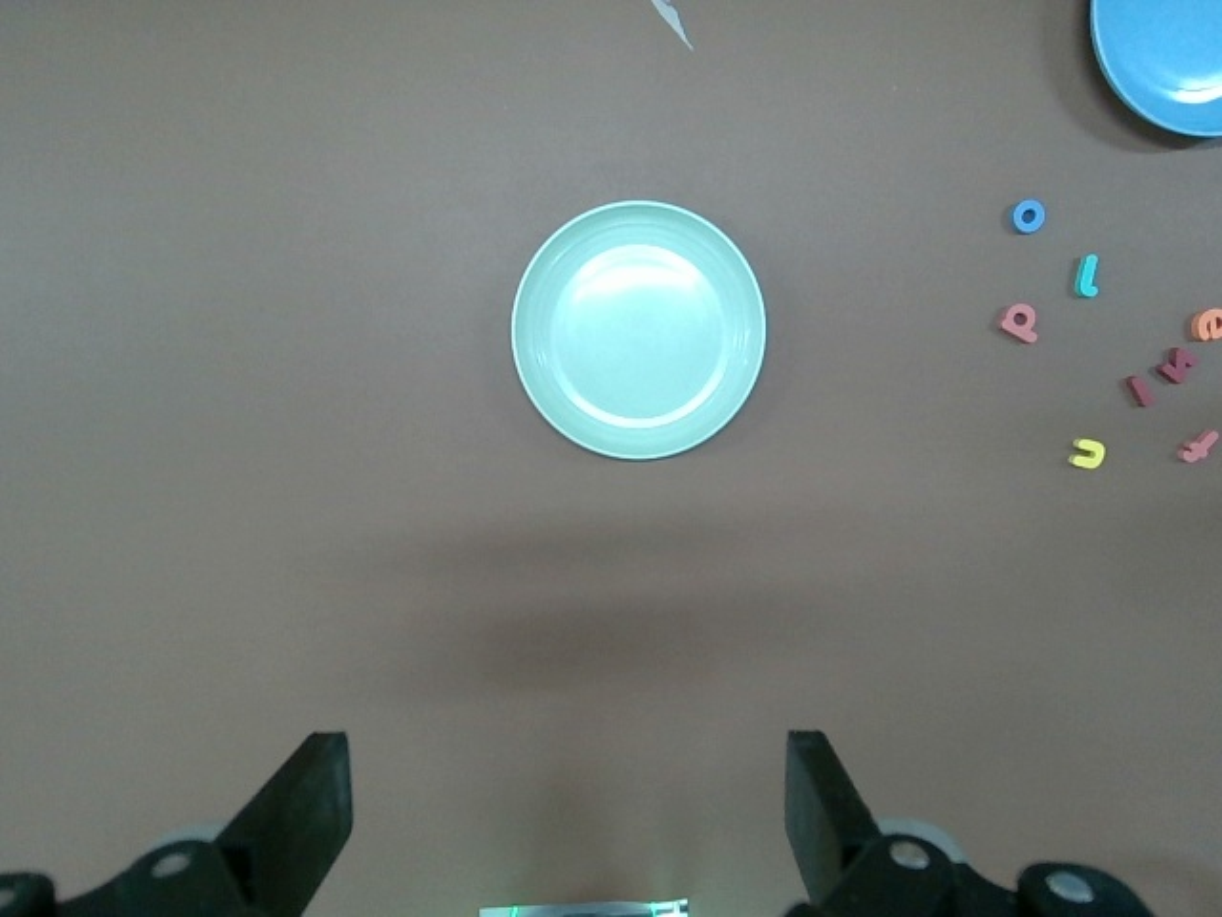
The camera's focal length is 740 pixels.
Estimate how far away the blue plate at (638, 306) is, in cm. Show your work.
True size ~ 19.8 cm
Opposite edges: (638, 201), (638, 459)
Apparent size = 459 - 201 = 258 px
Depth = focal length * true size / apparent size = 740 * 19.8 / 258 = 56.8 cm
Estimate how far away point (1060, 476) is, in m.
0.626
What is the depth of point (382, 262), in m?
0.587
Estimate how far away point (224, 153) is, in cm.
57.1
